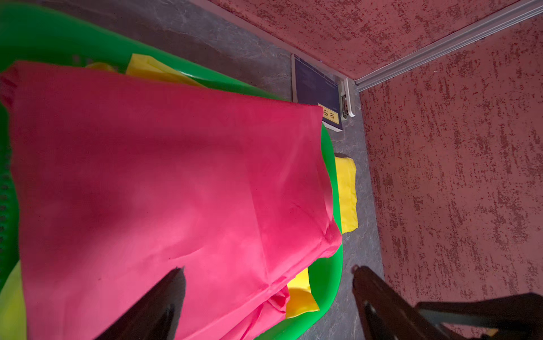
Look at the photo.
Operator: vertical offset of the green basket seen at (44, 36) from the tool axis in the tool frame?
Options: 0.10 metres down | 0.10 metres up
Robot: 0.10 metres up
Operator: How far ahead, along the approach direction, is the green basket seen at (44, 36) from the gripper fingers?
Options: 0.08 metres | 0.55 metres | 0.15 metres | 0.29 metres
Robot: 0.08 metres
Operator: How much lateral travel brings the tool tip in line with the green basket seen at (44, 36)?
Options: 0.14 metres to the left | 0.14 metres to the right
Robot: 0.14 metres to the left
